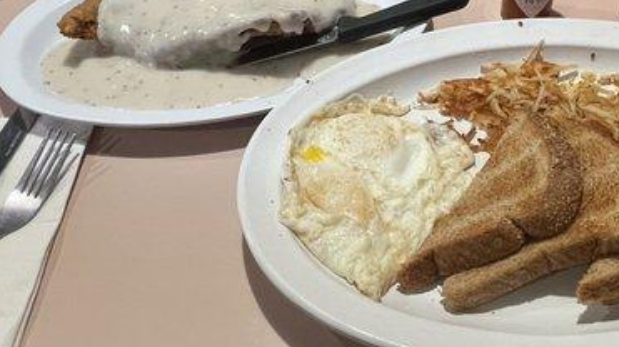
whether the fried egg located at (371, 187) is farther from the viewer than the white oval plate located at (47, 10)
True or false? false
How far from the camera would you say the black-handled knife located at (361, 25) is in cm? Reply in plain English. It's 53 centimetres away.
Report the depth value at the buttered toast slice located at (584, 234). I need it in cm. Reply in plain English. 41 centimetres from the camera.
Tell me the distance from the camera to pixel (139, 39). I need it in cm. Reply in plain English. Estimated at 53 centimetres.
Are the camera and pixel (47, 160) separated by more than 23 centimetres? True or false? true
